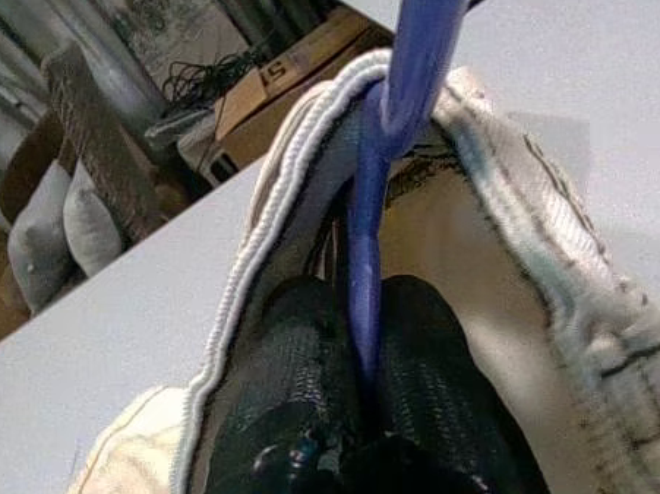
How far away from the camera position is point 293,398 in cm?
6.4

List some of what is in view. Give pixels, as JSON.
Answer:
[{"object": "purple hanger", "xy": [404, 130]}]

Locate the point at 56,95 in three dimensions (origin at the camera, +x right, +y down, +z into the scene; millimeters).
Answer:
(-576, -318, 1224)

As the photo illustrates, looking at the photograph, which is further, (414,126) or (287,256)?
(287,256)

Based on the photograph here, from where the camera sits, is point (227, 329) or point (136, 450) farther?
point (136, 450)

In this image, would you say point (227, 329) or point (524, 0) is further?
point (524, 0)

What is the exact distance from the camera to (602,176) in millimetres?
294

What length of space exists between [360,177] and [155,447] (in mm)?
328

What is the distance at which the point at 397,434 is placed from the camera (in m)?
0.062

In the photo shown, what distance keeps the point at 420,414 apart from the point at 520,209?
3.4 centimetres

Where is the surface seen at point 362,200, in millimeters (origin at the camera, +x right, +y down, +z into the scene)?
(4, -6, 81)

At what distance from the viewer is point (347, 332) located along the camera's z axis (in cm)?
7.9

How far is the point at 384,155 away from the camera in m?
0.076

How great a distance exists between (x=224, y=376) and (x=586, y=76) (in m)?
0.338

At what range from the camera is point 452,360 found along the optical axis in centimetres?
7.1

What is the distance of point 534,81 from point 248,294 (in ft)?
1.183

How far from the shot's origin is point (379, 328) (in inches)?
3.14

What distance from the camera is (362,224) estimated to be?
82 mm
